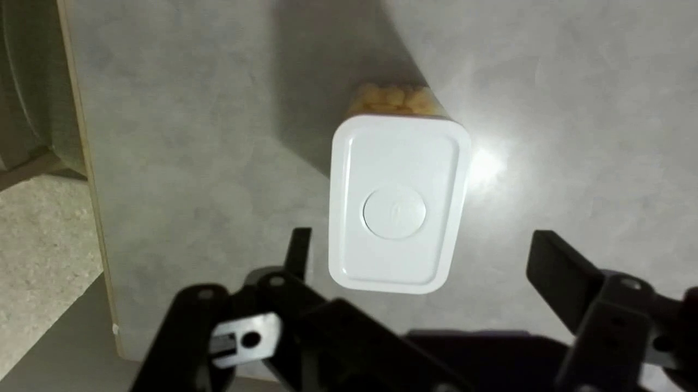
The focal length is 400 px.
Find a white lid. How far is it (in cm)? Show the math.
Position in the image: (401, 154)
Endpoints: (329, 198), (462, 208)
Apparent size = √((462 - 329)² + (208 - 198)²) = 133 px
Real size ≈ 10.5 cm
Distance from the camera = focal length × real size / apparent size = 400 × 10.5 / 133 = 31.6 cm
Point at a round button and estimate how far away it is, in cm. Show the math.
Position in the image: (393, 207)
Endpoints: (363, 213), (425, 213)
Apparent size = 425 - 363 = 62 px
Real size ≈ 5.0 cm
Distance from the camera = focal length × real size / apparent size = 400 × 5.0 / 62 = 32.3 cm
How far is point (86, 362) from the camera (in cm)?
76.7
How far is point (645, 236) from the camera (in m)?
0.502
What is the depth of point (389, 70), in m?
0.428
